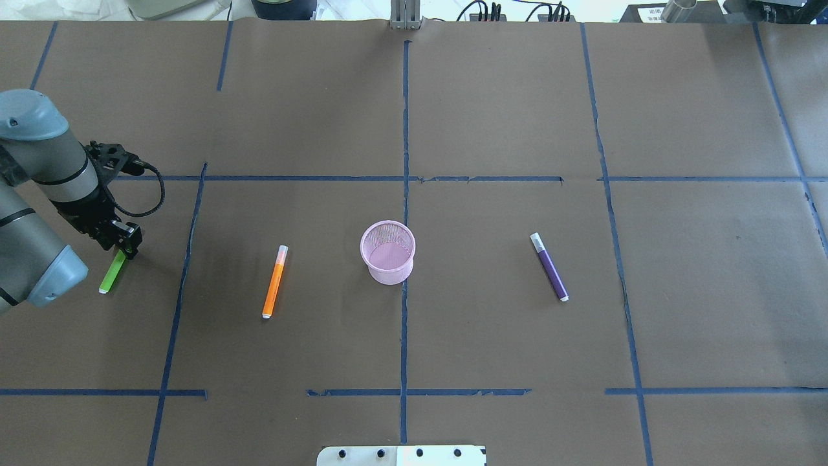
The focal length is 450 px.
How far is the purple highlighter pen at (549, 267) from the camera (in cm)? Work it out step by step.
Actual span ≈ 13.6 cm
Endpoints: (533, 233), (565, 301)
Span in the image = √((565 − 533)² + (301 − 233)²) = 75 px
Distance from the camera = focal length × actual span ÷ span in the image = 450 × 13.6 ÷ 75 = 81.6 cm
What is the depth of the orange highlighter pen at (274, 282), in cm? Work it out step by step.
Actual span ≈ 13.6 cm
Endpoints: (265, 318), (284, 245)
Span in the image = √((284 − 265)² + (318 − 245)²) = 75 px
Distance from the camera = focal length × actual span ÷ span in the image = 450 × 13.6 ÷ 75 = 81.6 cm
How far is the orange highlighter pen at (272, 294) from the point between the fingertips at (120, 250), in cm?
29.8
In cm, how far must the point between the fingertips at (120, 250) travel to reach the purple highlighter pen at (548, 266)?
78.6
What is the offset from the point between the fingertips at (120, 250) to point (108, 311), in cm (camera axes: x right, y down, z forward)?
0.1, 10.6, -3.3
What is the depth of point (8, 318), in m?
0.790
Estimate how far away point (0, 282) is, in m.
0.541
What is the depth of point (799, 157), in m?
0.928
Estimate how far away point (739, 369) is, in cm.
77.9
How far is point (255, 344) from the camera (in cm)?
78.6
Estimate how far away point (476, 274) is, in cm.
82.9
